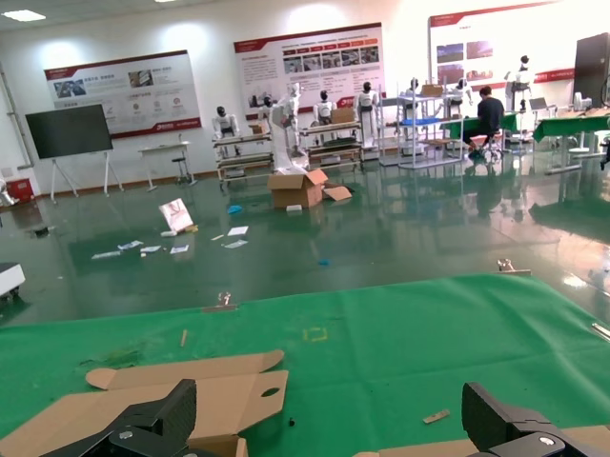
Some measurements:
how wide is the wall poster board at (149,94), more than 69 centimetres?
yes
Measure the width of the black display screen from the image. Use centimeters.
71.9 centimetres
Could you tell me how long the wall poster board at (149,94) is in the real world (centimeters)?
233.6 centimetres
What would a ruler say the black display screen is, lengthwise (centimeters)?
119.2 centimetres
